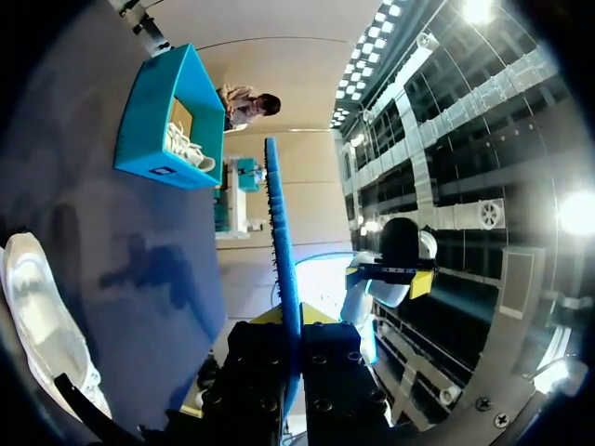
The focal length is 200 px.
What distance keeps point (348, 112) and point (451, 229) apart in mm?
5400

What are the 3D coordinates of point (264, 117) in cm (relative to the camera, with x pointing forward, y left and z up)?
(237.2, 42.3, 151.2)

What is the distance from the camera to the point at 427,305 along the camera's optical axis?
4.285 metres

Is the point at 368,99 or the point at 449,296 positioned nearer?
the point at 449,296

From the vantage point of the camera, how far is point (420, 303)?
4.509 metres

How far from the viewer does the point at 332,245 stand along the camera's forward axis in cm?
229.2

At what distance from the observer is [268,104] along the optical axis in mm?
1405

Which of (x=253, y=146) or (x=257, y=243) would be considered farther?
(x=253, y=146)

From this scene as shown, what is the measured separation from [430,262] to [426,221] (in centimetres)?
530.4

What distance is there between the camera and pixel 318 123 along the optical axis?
258.8 cm

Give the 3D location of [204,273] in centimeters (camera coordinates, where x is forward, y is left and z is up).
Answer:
(75.7, 38.3, -19.4)

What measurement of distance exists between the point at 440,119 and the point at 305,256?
4.473 meters

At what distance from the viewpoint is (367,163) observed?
6.423 m

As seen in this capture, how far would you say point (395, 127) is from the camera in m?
4.858

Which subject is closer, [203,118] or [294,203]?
[203,118]

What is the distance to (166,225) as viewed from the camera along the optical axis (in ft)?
1.589

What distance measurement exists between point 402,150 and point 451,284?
3907mm

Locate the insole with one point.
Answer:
(280, 242)
